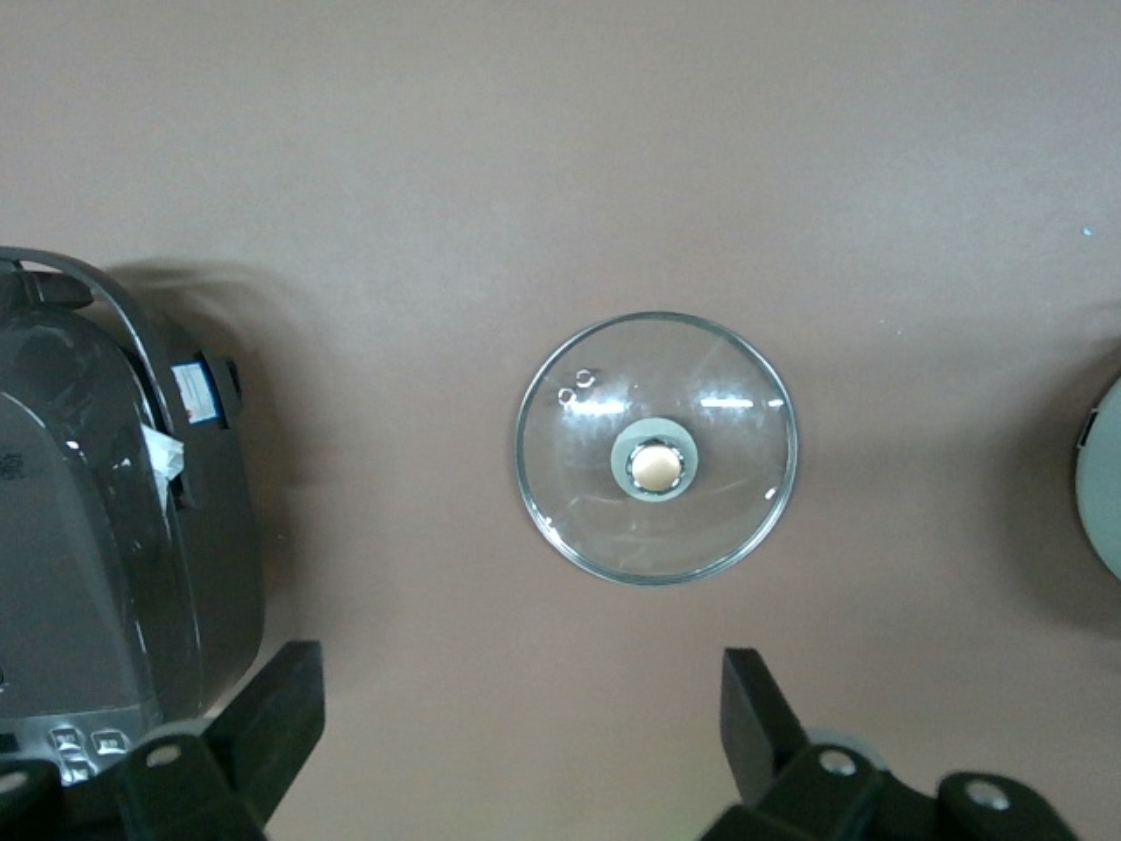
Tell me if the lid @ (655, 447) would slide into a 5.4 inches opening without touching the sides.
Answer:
No
